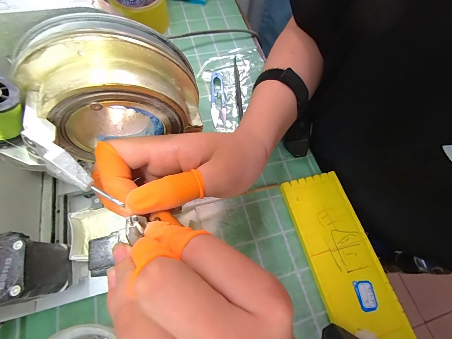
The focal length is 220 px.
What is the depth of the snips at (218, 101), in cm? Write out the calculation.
Opposite edges: (217, 71), (219, 131)
Real size ≈ 9.9 cm
Size in the image = √((219 − 217)² + (131 − 71)²) = 60 px
Distance = focal length × real size / size in the image = 220 × 9.9 / 60 = 36.3 cm
